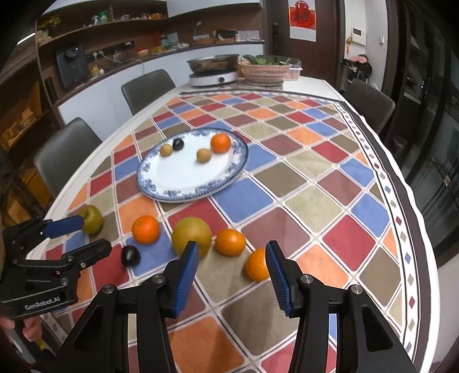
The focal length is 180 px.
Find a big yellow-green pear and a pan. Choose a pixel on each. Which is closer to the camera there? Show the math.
Big yellow-green pear: pixel (191, 235), depth ≈ 17.6 cm
Pan: pixel (213, 64), depth ≈ 61.3 cm
Depths: 17.6 < 61.3
Closer: big yellow-green pear
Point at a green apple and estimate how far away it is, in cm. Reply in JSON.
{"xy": [91, 219], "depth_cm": 21.1}
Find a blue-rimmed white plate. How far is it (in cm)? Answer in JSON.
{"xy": [172, 197], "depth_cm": 25.3}
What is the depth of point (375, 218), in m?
0.21
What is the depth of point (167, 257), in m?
0.20
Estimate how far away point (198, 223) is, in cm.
18.6
